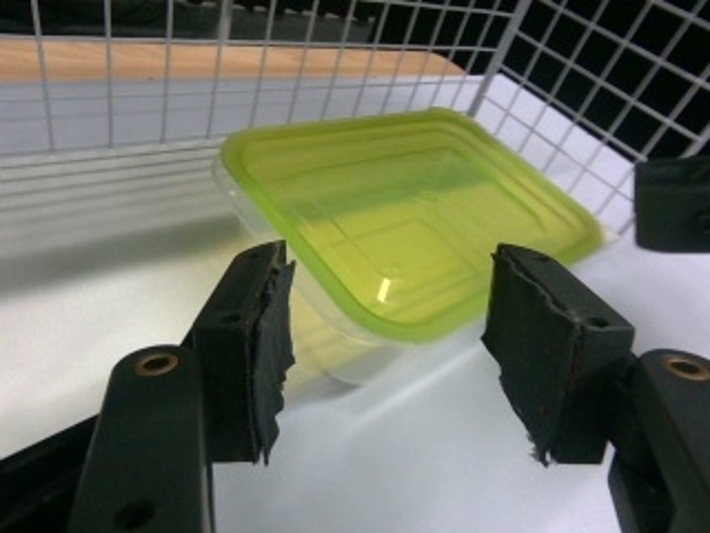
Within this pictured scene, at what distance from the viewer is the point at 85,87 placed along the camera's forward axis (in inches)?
11.35

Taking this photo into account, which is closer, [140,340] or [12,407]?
[12,407]

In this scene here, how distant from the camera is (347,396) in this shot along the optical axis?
0.639ft

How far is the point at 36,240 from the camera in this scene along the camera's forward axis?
7.20 inches

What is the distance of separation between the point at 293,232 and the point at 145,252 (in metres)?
0.08

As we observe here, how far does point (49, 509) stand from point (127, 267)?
0.472ft

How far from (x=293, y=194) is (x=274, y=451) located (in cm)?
10.0

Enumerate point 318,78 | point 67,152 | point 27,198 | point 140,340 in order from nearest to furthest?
point 140,340 < point 27,198 < point 67,152 < point 318,78

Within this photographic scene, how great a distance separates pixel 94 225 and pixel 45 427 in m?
0.09

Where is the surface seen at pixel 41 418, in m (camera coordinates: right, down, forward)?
(-0.093, 0.045, 0.140)

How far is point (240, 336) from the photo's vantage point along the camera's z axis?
0.07 meters

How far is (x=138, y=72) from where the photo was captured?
1.058 feet

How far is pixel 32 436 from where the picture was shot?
5.36 inches

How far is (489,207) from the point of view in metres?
0.23

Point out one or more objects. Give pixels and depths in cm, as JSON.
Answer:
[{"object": "box", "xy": [409, 218], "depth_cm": 22.7}]

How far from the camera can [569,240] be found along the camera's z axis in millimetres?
215

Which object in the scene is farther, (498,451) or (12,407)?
(498,451)

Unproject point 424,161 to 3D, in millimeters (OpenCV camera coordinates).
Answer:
(35, -53, 241)
